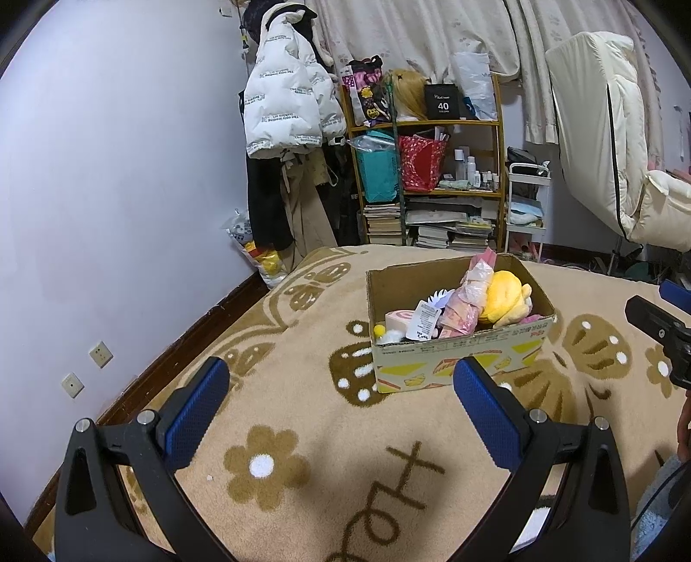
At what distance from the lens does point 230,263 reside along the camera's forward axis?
4.289ft

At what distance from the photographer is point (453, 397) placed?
1.027ft

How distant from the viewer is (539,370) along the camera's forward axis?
0.30 m

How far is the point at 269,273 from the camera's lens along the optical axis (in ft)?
4.41

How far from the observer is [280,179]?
111.5cm

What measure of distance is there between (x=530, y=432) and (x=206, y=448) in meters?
0.38

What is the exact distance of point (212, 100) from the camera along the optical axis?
1.01 metres

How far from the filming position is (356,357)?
396mm

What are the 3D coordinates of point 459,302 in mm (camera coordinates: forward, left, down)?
(306, -145, 25)

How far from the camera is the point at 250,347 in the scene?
0.47m

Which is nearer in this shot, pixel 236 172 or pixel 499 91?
pixel 499 91

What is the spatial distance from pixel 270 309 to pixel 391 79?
107.8cm

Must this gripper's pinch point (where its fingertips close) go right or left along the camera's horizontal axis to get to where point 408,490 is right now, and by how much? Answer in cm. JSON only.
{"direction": "right", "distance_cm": 7.4}

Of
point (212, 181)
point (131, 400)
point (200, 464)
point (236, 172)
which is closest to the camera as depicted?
point (200, 464)

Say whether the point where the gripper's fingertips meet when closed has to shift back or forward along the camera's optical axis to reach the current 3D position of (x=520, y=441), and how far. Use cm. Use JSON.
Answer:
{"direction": "back", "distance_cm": 7.7}

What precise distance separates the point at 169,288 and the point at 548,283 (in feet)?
4.46

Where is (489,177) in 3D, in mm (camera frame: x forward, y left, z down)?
(1030, -686, -488)

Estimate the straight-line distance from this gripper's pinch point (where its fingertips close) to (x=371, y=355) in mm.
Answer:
280

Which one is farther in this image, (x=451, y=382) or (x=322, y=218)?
(x=322, y=218)

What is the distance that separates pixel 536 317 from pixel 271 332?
45.2 cm

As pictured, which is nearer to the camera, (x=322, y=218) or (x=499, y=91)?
(x=499, y=91)

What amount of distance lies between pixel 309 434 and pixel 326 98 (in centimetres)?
112.9

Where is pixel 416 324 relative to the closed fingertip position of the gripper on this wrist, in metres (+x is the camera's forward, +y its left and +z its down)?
(0.195, -0.094, 0.019)

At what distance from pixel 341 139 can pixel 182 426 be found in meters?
1.19

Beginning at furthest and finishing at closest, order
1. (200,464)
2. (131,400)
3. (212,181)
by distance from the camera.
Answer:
1. (212,181)
2. (131,400)
3. (200,464)

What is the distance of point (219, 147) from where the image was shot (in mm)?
1120

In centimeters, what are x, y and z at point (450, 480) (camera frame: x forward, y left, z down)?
(21.8, -12.2, 22.2)
